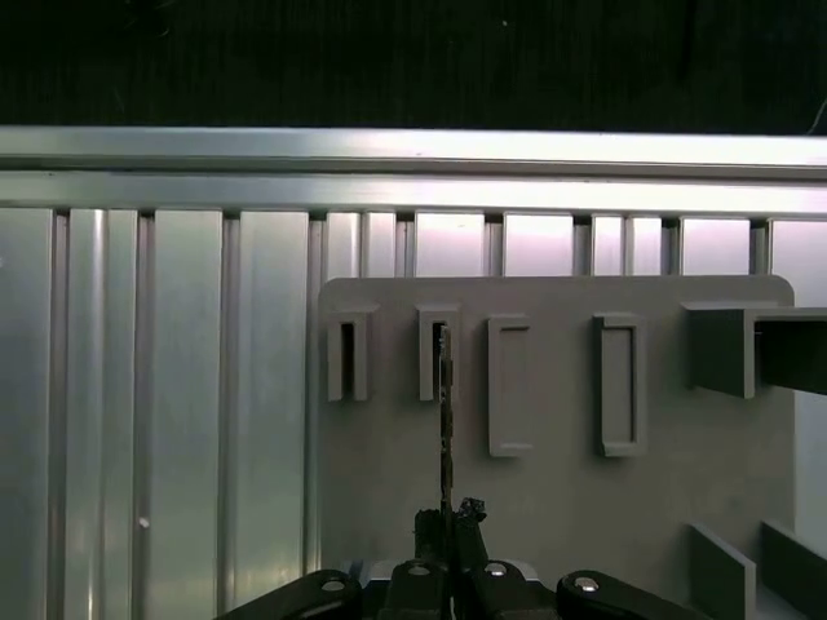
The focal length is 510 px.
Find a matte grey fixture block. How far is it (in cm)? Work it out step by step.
Pixel: (570, 509)
Endpoints: (319, 439), (792, 439)
Apparent span = 792 - 319 = 473 px
True span ≈ 20.7 cm
Depth = focal length · true span / apparent span = 510 · 20.7 / 473 = 22.3 cm
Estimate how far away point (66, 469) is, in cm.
23.3
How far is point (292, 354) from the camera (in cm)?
23.0
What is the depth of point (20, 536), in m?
0.234
